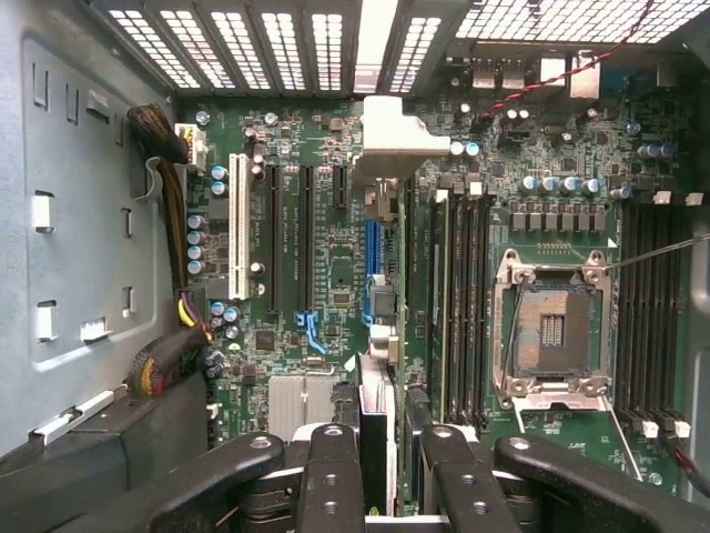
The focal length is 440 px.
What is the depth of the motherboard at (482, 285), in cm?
28.2
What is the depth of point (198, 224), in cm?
26.2
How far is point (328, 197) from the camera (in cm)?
27.1
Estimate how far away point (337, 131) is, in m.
0.27
